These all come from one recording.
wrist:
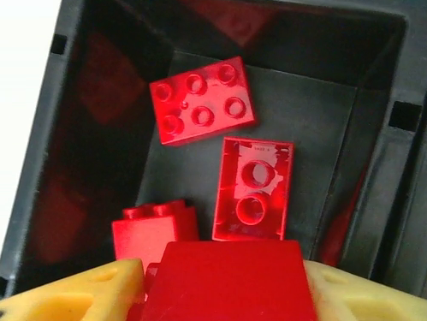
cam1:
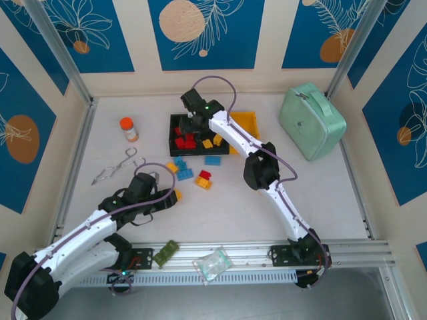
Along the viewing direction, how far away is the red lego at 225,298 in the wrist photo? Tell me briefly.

About 0.07 m from the camera.

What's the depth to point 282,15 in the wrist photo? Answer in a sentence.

Its depth is about 0.11 m.

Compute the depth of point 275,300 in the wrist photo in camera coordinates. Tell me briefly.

0.07 m, roughly.

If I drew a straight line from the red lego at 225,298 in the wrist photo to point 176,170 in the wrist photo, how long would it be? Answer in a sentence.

That's roughly 0.12 m.

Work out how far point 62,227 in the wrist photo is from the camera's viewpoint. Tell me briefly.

Depth: 0.14 m.

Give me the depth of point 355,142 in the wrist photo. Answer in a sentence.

It's about 0.13 m away.

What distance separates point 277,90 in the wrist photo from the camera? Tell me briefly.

About 0.17 m from the camera.

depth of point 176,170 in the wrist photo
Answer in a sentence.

That's 0.19 m.

